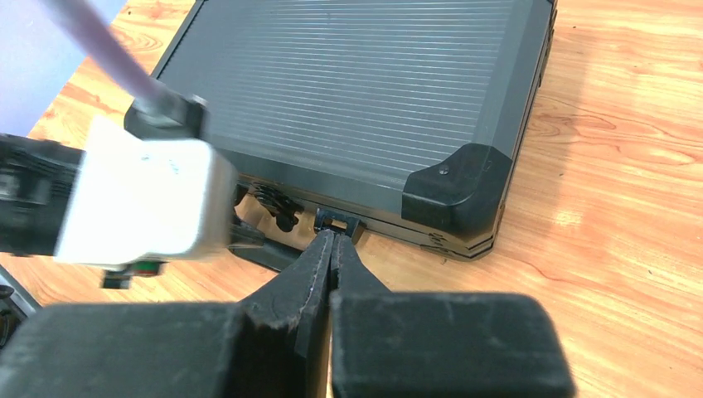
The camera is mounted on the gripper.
Is distance camera to point <299, 186> smaller than 10 cm?
no
does point <31, 128> sit further than 30 cm away from the lens
yes
Which one is closer to the lens, point <377, 158> or point <171, 134>, in this image?
point <171, 134>
Has point <109, 180> got more than 23 cm of space between it and the camera?
no
For this image, determine the depth of point <267, 82>. Report lengths in centimeters.
27.4
depth of point <236, 18>
Report lengths in centimeters.
32.2
